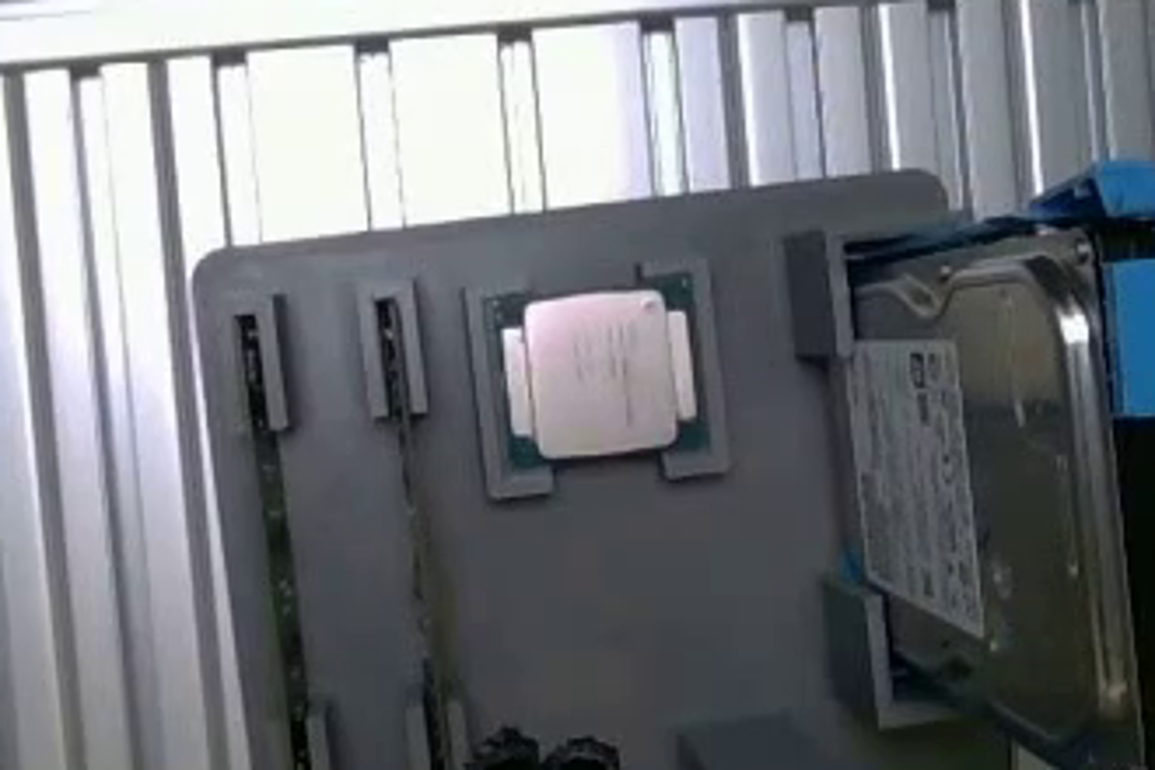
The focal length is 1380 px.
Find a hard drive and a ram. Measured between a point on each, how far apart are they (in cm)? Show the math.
Hard drive: at (1044, 533), depth ≈ 24.9 cm
Ram: at (285, 582), depth ≈ 36.9 cm
Difference across the image ≈ 15.2 cm
Depth difference = 36.9 - 24.9 = 12.0 cm
Straight-line distance = sqrt(difference across the image^2 + depth difference^2) = sqrt(15.2^2 + 12.0^2) = 19.4 cm
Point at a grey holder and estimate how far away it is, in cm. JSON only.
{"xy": [715, 596], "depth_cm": 37.6}
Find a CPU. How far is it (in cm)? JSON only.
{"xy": [593, 383], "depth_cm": 36.2}
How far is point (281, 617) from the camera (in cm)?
36.8
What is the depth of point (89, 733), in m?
0.379
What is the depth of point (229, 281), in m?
0.374
